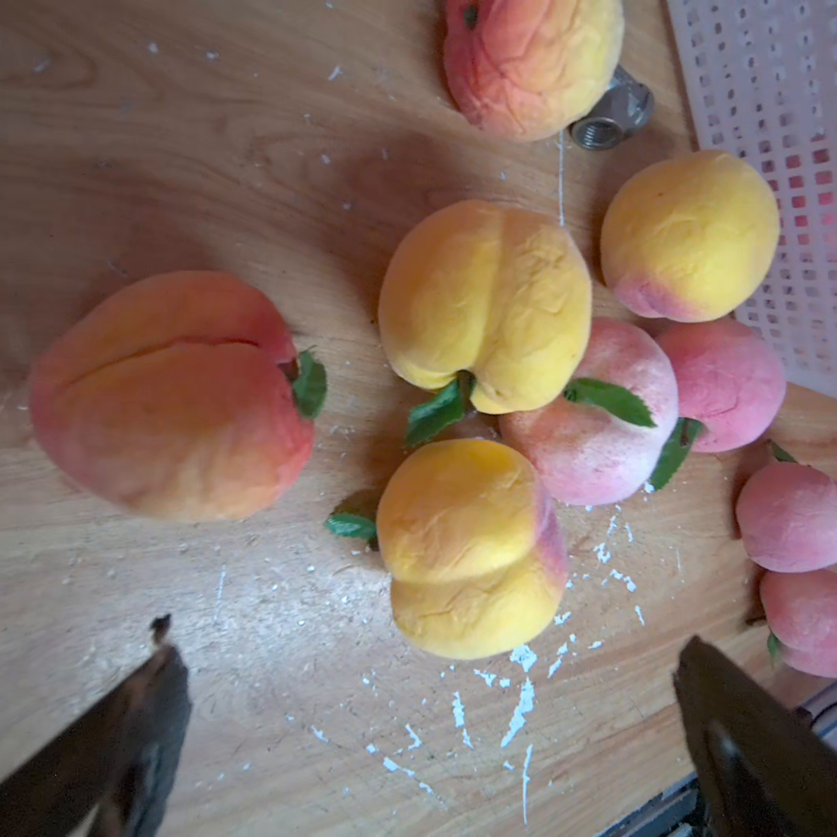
Sideways adjustment for the yellow-orange peach near (170, 423)? In cm, please. Answer: 6.0 centimeters to the left
Please estimate how far the yellow-orange peach near (170, 423) lies ahead of the gripper tips along its pointing axis. In cm, please. Answer: about 3.8 centimeters
To aim the TCP right at the yellow-orange peach near (170, 423), is that up or down in the image? Answer: up
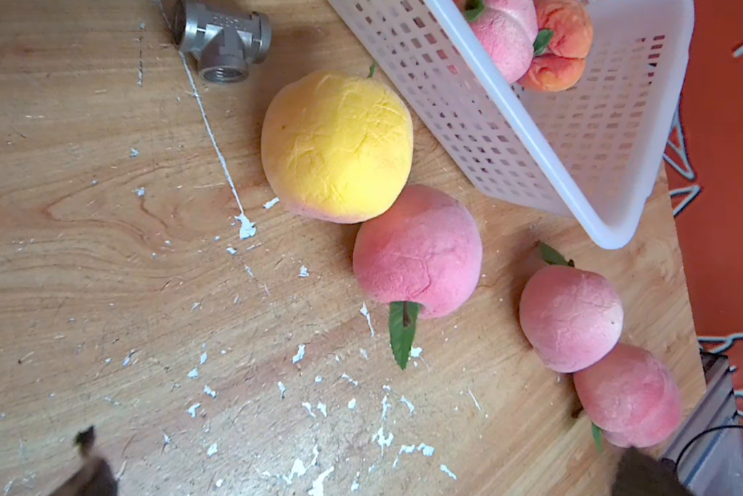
Sideways adjustment for the pink-red round toy peach near (630, 394)? In cm, please. Answer: 22.4 centimeters to the right
Please estimate how far the pink-red round toy peach near (630, 394) lies ahead of the gripper tips along its pointing axis. In cm, please. Answer: about 22.2 centimeters
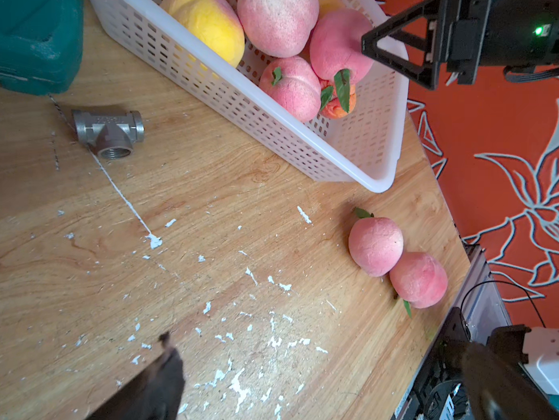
Sideways adjustment for the peach near (277, 7)? In cm, please. Answer: 3.4 centimeters to the left
Please estimate how far the leaf near (344, 74) lies ahead of the gripper tips along its pointing axis. In cm, please. Answer: about 27.3 centimeters
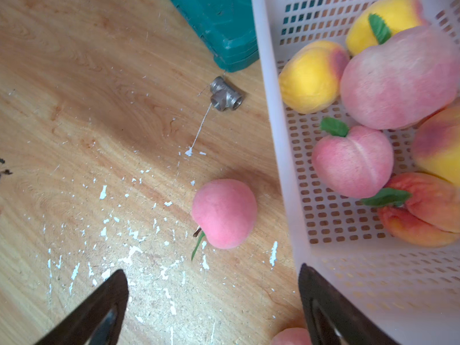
Sideways adjustment for the basket near (423, 292)? In cm, please. Answer: 17.7 centimeters to the right
Please estimate how far the basket near (423, 292) lies ahead of the gripper tips along its pointing axis. In cm, please. Answer: about 4.2 centimeters
